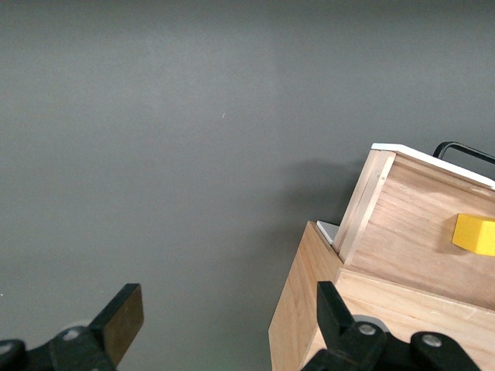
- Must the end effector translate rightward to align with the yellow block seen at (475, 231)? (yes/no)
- yes
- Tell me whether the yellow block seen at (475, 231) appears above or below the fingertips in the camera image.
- above
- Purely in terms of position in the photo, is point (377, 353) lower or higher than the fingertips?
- lower
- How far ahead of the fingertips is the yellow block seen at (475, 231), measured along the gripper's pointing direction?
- 0.258 m
